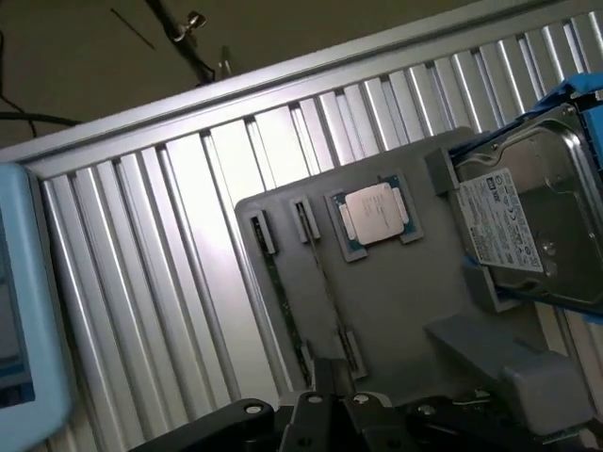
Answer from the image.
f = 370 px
shallower of the hard drive at [523, 221] and the square silver processor at [375, 215] - The hard drive.
the tray at [396, 301] depth - 30.0 cm.
the ram at [285, 303] z-depth - 29.1 cm.
the point at [234, 17] depth estimate - 121.0 cm.
dist the ram at [285, 303] to the tray at [396, 301] - 8.9 cm.
the point at [91, 14] vs the point at [379, 193] farther - The point at [91, 14].
the point at [586, 153] depth value - 15.5 cm.
